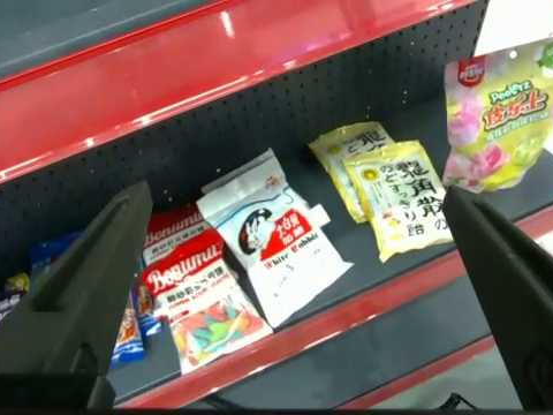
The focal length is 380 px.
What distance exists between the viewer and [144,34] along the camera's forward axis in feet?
0.554

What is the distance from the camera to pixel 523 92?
484 mm

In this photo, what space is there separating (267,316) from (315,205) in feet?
0.634

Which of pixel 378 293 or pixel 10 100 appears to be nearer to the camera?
pixel 10 100

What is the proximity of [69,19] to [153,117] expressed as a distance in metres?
0.066

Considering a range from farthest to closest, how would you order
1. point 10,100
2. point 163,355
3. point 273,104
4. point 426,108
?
point 426,108
point 273,104
point 163,355
point 10,100

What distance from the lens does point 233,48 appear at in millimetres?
182

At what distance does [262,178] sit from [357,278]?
0.667 ft

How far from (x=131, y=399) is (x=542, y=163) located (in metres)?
0.680

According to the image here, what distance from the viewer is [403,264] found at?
52.7 centimetres

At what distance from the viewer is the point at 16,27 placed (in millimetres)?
195

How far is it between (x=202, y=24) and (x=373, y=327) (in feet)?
2.684

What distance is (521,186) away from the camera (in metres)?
0.577

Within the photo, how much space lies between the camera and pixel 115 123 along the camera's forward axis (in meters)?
0.179

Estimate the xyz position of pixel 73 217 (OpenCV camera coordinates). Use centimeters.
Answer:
(-32.2, 1.6, 59.7)

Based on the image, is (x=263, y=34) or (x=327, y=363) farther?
(x=327, y=363)

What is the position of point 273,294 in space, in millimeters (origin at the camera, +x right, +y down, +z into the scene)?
(-4, 117, 508)

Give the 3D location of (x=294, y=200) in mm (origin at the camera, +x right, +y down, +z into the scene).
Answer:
(26, -10, 559)

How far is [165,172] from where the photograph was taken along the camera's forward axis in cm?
61.0

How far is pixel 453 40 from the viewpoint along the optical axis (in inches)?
25.73

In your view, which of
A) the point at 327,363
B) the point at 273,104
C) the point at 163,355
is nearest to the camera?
the point at 163,355

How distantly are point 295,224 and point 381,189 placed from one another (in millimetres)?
144
